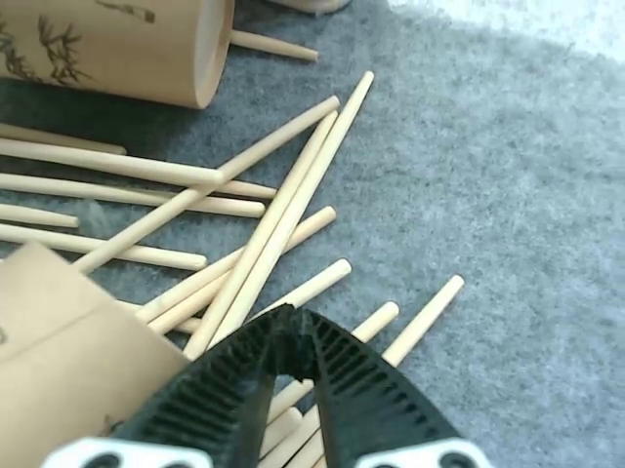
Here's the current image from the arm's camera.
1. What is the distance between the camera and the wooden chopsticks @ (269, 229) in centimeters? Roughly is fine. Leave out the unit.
15
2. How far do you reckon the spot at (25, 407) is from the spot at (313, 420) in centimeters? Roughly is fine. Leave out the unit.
8
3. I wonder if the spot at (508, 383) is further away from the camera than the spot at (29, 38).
Yes.
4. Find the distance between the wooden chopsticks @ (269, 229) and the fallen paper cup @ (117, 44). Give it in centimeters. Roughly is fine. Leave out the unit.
7
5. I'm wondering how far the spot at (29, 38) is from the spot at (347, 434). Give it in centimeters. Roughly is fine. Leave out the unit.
14
